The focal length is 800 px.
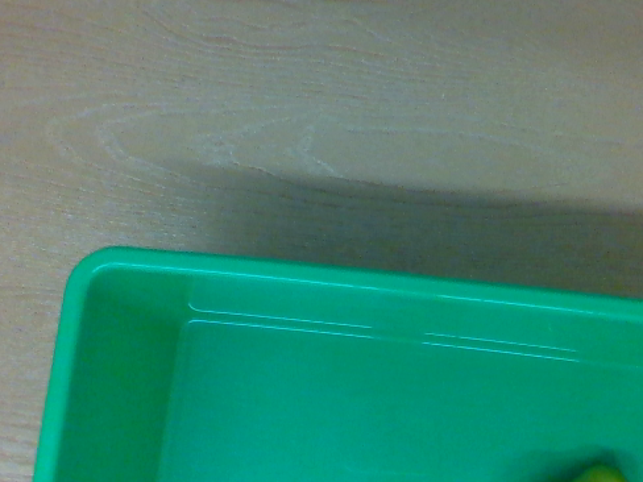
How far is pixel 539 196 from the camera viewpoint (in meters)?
0.54

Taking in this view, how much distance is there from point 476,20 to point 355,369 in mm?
254

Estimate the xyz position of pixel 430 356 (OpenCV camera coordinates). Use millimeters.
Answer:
(72, 76, 528)

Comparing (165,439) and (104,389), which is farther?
(165,439)

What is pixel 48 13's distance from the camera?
22.79 inches

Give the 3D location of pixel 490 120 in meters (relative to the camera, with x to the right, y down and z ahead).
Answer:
(0.116, -0.083, 0.546)

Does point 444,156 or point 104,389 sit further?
point 444,156

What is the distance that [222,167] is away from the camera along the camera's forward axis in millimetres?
556

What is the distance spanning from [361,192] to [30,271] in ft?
0.75

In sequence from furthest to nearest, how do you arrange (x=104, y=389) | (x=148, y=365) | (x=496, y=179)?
(x=496, y=179)
(x=148, y=365)
(x=104, y=389)

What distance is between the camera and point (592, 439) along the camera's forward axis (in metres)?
0.52

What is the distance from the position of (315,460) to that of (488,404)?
0.387ft

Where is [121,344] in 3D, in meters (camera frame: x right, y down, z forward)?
(-0.113, 0.059, 0.466)

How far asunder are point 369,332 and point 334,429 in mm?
67

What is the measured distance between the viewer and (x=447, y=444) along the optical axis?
52.2 centimetres

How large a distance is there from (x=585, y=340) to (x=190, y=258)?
0.833ft

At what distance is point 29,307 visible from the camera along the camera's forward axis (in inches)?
21.83

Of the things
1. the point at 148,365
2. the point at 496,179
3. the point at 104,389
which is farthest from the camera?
the point at 496,179

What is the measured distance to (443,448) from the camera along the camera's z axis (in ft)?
1.71

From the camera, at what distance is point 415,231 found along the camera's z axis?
541 mm

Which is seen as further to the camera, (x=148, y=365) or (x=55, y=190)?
(x=55, y=190)

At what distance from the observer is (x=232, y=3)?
570 millimetres

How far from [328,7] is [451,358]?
10.14 inches
